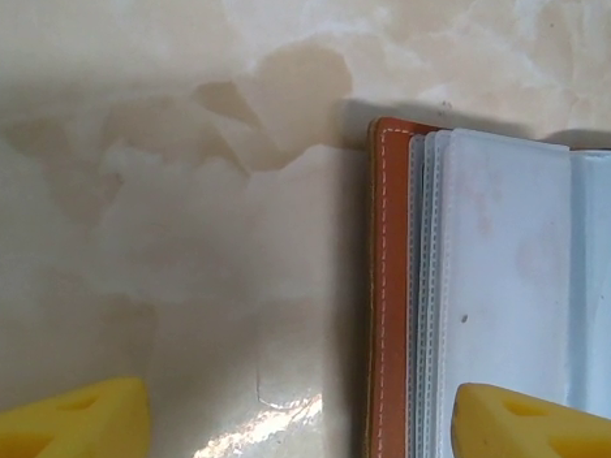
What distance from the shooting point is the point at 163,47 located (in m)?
0.100

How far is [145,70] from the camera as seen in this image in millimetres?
98

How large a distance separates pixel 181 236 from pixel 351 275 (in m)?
0.044

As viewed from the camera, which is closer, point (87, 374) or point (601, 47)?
point (87, 374)

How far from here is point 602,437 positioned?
72 millimetres

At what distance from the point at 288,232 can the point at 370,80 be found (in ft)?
0.146

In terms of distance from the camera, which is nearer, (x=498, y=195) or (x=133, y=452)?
(x=133, y=452)

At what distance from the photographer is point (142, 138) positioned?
0.324 ft

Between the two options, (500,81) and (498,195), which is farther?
(500,81)

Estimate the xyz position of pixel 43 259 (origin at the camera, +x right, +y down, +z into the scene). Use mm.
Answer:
(-46, 5, 90)

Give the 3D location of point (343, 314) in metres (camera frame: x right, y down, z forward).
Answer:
(0.009, 0.021, 0.125)

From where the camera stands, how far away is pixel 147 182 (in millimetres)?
99

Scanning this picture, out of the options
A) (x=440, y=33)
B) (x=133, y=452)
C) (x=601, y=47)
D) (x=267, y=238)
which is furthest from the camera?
(x=601, y=47)

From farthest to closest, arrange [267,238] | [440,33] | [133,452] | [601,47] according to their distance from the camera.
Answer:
[601,47] → [440,33] → [267,238] → [133,452]

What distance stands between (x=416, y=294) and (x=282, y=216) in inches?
1.48

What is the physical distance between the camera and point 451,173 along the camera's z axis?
123 mm

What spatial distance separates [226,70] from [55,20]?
1.31 inches

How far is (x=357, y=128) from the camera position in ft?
0.414

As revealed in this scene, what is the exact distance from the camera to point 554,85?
0.169m

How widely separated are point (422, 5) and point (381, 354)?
9.2cm

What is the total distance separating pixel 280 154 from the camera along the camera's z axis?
11.5 cm

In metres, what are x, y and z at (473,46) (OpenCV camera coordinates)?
(0.049, -0.053, 0.148)

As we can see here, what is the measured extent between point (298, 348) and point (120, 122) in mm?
62
